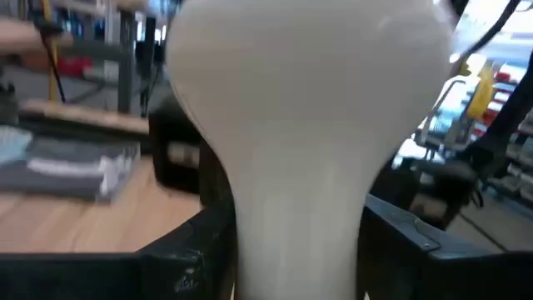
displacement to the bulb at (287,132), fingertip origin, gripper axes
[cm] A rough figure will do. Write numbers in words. left by one centimetre, up by four centimetres, back by three centimetres
